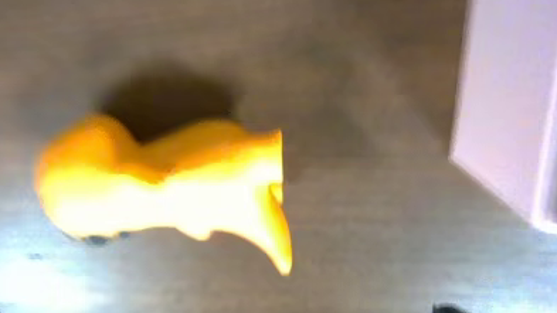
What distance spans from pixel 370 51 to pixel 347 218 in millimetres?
105

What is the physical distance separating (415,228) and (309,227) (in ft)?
0.218

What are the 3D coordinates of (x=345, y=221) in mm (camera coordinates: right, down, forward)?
(42, 42, 303)

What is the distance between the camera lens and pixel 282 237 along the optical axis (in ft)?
0.831

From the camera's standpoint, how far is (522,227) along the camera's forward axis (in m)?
0.299

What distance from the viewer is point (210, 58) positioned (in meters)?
0.281

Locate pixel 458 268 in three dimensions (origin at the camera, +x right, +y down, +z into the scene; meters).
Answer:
(0.114, 0.072, 0.308)

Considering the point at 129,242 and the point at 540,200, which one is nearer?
the point at 540,200

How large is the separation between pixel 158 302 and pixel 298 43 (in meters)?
0.205

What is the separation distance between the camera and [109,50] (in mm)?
282

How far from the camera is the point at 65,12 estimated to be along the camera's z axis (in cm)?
27.7

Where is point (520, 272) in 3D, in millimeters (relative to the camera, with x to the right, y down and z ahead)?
(152, 74, 306)

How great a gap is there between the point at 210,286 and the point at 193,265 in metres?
0.020

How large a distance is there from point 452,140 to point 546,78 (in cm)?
10.4

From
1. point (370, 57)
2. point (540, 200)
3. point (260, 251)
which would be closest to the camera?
point (540, 200)

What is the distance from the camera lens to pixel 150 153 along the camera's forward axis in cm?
26.0

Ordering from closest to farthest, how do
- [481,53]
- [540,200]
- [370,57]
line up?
[540,200] → [481,53] → [370,57]

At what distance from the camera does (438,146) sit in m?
0.288

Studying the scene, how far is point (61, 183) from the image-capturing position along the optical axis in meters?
0.241

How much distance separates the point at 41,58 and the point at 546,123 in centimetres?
27.7

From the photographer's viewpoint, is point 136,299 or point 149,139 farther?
point 136,299

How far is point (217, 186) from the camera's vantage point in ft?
0.772
